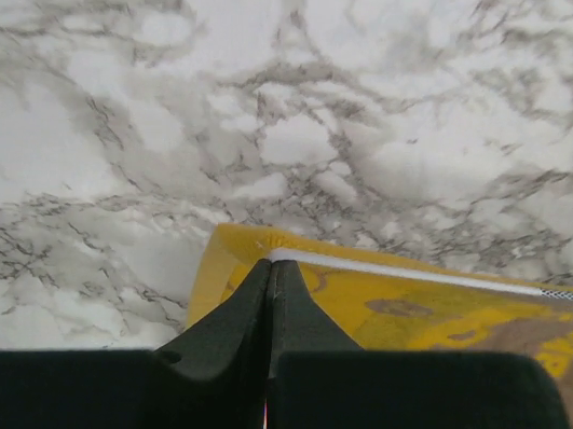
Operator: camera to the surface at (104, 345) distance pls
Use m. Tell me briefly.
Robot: From where the picture was taken, the surface at (104, 345) is about 0.320 meters away.
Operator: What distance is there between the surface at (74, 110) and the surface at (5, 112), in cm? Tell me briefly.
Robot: Measured in 3D, the distance from the surface at (74, 110) to the surface at (5, 112) is 4.4 centimeters.
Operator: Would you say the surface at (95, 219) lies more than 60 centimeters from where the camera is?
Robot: no
